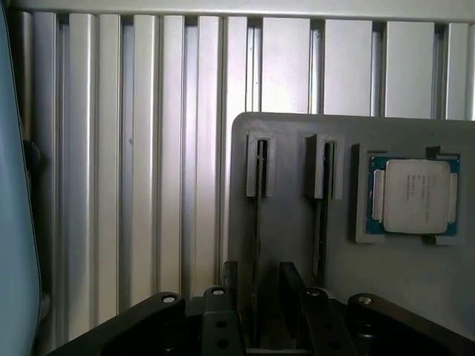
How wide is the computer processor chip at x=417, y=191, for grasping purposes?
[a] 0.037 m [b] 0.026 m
a
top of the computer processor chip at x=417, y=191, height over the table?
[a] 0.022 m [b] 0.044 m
a
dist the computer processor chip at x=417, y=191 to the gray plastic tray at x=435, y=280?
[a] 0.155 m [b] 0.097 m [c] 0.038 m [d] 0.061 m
d
